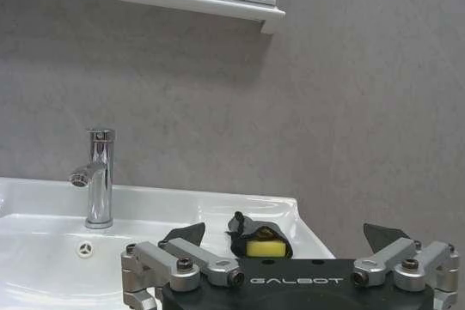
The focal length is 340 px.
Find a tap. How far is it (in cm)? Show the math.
Position in the image: (99, 219)
Edges: (89, 227), (92, 129)
Span in the image = √((92 - 89)² + (227 - 129)²) = 98 px
True span ≈ 19.2 cm
Distance from the camera = focal length · true span / span in the image = 340 · 19.2 / 98 = 66.6 cm
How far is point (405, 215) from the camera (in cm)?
82.6
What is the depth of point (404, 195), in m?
0.820
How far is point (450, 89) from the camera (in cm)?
80.5
